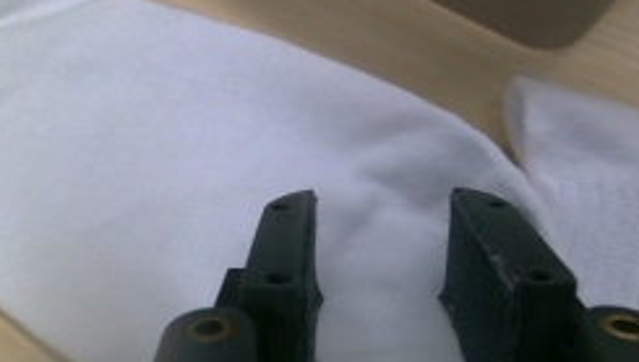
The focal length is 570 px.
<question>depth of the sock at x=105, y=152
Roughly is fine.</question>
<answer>~14 cm</answer>
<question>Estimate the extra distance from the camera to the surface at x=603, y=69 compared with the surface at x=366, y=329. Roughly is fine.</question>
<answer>~4 cm</answer>
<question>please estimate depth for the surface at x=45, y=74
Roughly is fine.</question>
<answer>~15 cm</answer>
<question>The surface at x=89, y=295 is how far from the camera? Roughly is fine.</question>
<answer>~12 cm</answer>
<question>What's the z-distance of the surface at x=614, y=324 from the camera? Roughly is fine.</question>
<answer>~7 cm</answer>
